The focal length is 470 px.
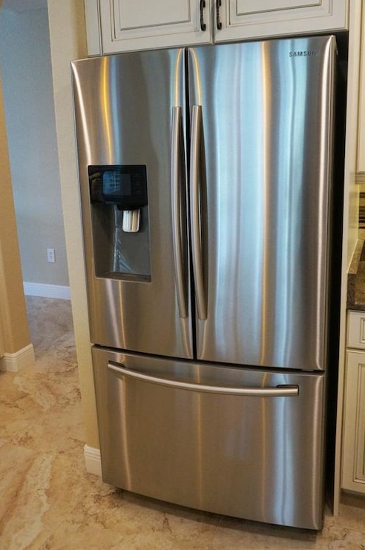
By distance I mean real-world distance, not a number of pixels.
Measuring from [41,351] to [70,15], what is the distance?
243cm

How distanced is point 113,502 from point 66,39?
1846mm

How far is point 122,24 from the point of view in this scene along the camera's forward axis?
1591 millimetres

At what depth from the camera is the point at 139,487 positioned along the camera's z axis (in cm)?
194

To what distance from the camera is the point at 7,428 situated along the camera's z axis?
8.45 feet

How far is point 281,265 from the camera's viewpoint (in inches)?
58.3

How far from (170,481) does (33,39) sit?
3.80m

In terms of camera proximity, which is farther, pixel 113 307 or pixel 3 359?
pixel 3 359

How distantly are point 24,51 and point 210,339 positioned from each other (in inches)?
143

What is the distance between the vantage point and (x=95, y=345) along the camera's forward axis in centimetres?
187

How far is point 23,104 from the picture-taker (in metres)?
4.25

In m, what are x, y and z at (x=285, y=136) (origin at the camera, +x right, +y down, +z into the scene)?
(0.31, -0.42, 1.38)

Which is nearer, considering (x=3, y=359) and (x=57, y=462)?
(x=57, y=462)

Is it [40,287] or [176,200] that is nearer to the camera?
[176,200]

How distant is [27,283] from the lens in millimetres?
4740

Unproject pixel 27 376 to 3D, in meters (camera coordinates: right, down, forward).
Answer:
(-1.00, 0.65, 3.09)

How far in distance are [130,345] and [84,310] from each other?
28 cm

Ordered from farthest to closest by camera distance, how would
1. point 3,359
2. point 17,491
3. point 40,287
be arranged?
1. point 40,287
2. point 3,359
3. point 17,491

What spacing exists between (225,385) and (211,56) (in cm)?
109

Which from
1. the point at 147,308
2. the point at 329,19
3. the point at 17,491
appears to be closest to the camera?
the point at 329,19

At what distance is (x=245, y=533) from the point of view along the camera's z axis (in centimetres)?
183

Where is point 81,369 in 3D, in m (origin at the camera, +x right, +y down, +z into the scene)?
(-0.42, 0.40, 2.02)

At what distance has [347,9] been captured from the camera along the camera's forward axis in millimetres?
1337
